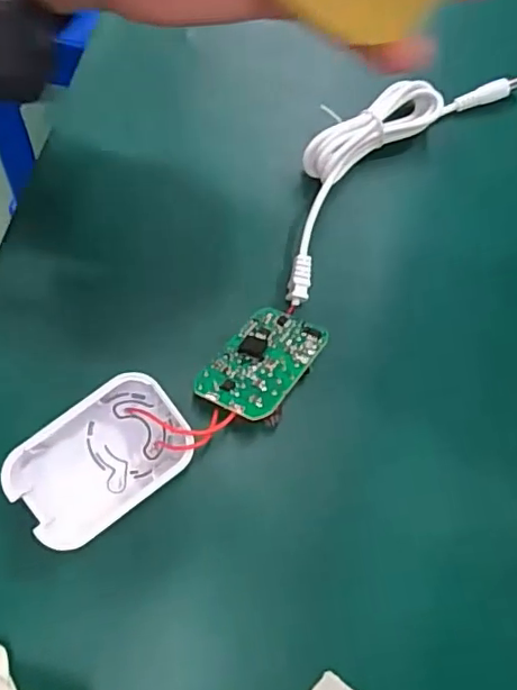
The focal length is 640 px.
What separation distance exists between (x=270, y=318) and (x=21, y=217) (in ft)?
0.433

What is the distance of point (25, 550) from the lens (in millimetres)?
280

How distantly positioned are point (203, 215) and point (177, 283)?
39 millimetres

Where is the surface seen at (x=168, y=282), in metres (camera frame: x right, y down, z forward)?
(-0.045, -0.031, 0.312)

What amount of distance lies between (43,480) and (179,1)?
19.1cm

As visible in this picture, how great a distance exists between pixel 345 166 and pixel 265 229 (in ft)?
0.165

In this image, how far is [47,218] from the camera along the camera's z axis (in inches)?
12.25

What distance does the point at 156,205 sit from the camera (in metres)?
0.318

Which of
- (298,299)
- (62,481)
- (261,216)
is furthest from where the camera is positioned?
(261,216)

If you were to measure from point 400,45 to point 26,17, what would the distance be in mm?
118

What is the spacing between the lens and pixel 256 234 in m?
0.324

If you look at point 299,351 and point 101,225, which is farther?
point 101,225

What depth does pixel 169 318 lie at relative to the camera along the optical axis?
0.314 m

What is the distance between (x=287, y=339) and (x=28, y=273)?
5.01 inches

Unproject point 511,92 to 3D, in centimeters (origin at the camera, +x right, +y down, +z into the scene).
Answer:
(13.8, -13.7, 34.5)

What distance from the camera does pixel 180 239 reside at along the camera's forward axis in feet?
1.041

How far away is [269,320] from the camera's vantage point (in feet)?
0.961

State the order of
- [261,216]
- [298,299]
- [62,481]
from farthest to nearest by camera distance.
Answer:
[261,216]
[298,299]
[62,481]

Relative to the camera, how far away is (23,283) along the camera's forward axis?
0.300m

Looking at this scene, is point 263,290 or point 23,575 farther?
point 263,290

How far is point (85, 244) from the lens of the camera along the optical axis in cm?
31.0

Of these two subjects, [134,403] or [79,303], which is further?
[79,303]

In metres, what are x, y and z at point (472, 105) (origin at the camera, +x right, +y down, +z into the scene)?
(0.116, -0.130, 0.343)
